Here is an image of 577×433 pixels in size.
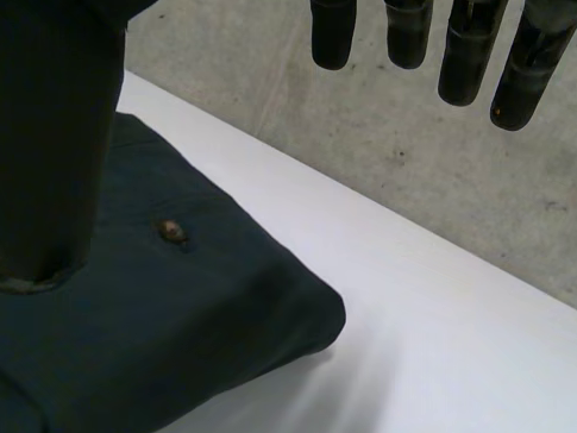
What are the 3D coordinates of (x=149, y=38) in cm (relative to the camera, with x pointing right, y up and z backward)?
(-21.7, 27.8, -75.4)

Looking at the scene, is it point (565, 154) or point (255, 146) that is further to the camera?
point (255, 146)

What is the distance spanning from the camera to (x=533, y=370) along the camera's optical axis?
0.400 m

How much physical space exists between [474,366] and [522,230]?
1.001 ft

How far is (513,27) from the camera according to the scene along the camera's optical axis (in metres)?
0.552

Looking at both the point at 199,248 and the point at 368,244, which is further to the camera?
the point at 368,244

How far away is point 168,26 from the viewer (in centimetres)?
73.7

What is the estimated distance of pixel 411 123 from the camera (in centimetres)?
62.8

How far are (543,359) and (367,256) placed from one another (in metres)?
0.195

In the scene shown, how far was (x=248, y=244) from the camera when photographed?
0.266 meters

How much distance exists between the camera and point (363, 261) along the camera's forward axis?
0.467m

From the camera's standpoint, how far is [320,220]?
1.704 ft

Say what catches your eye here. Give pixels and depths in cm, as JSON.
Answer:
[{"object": "trousers", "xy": [142, 322], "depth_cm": 20.7}]

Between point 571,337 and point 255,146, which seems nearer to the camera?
point 571,337

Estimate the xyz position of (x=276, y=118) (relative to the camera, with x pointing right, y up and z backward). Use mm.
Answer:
(-17, 145, -704)

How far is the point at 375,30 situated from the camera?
2.028 feet

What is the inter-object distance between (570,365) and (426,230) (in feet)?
0.847

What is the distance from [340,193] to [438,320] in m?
0.268
